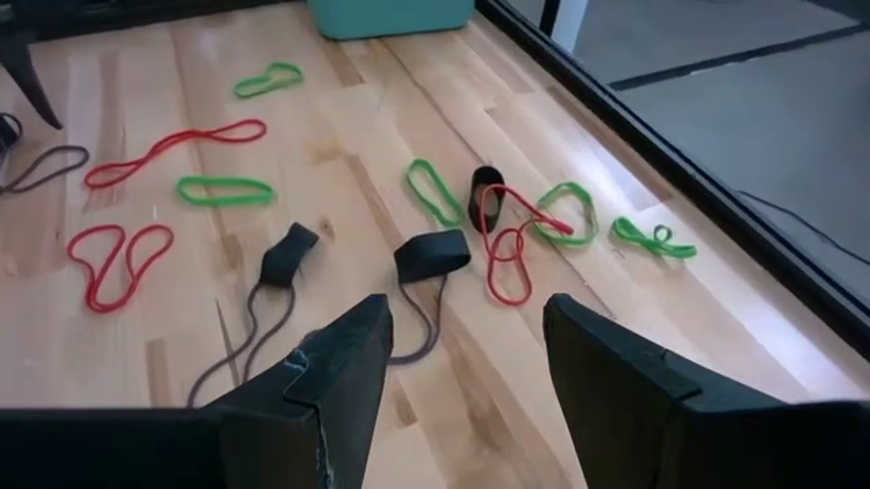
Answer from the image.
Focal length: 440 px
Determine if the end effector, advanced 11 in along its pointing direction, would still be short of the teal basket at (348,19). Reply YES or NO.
YES
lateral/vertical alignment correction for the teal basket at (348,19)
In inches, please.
3.9 in left, then 4.4 in up
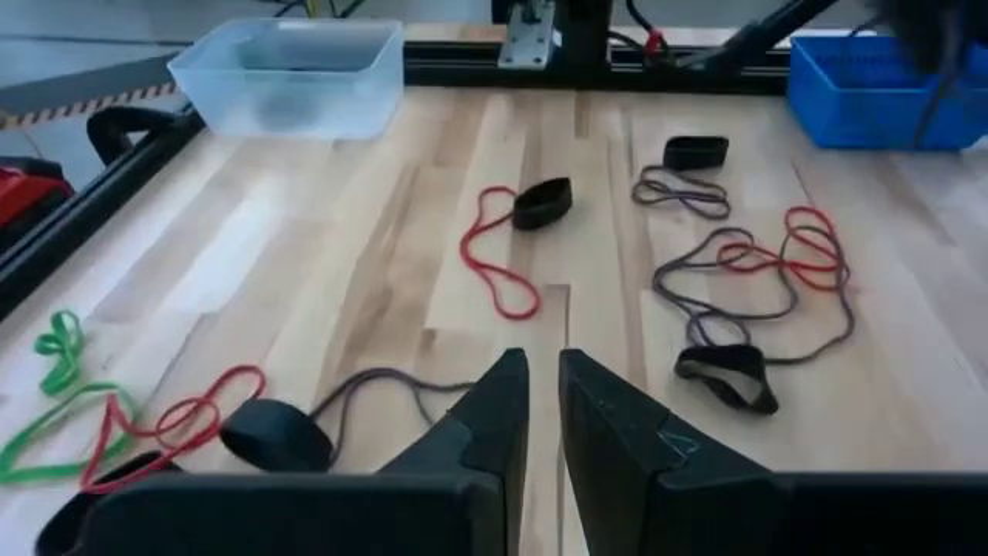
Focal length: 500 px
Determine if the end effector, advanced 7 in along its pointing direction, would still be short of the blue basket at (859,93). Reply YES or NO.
YES
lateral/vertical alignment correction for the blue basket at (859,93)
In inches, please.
10.5 in right, then 2.5 in up
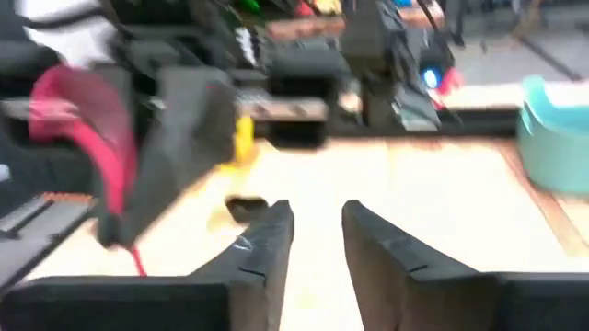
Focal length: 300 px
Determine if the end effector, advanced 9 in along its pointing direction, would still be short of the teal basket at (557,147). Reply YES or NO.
NO
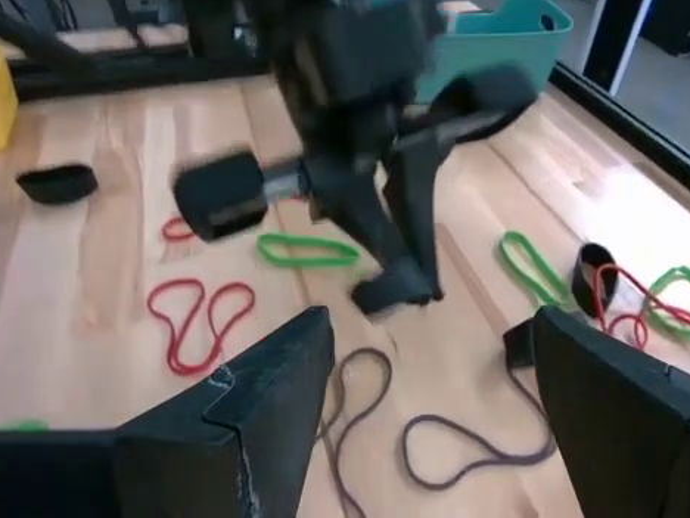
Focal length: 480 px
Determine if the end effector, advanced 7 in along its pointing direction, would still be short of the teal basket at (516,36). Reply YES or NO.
YES
